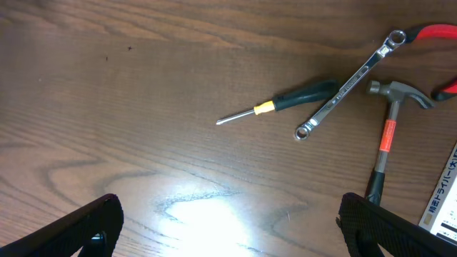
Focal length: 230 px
What is the two-direction offset between the gripper axis and the screwdriver at column 323, row 89 (inches)?
Answer:
4 right, 0 up
Exercise: find the lateral displacement from the fingertips to the silver wrench at column 395, row 39. Report lengths in inches.
Answer:
8 right
sideways and vertical correction to aim the gripper at the hammer at column 395, row 90 (inches)?
Answer:
7 right, 0 up
Self-check: in my camera frame, up or down to aim at the silver wrench at column 395, row 39?
Answer:
up
What is the depth value of the hammer at column 395, row 90 (inches)? Digits only.
Answer:
10
How far in the gripper's pointing direction does the silver wrench at column 395, row 39 lie beyond the fingertips (inches)? Digits only.
Answer:
8
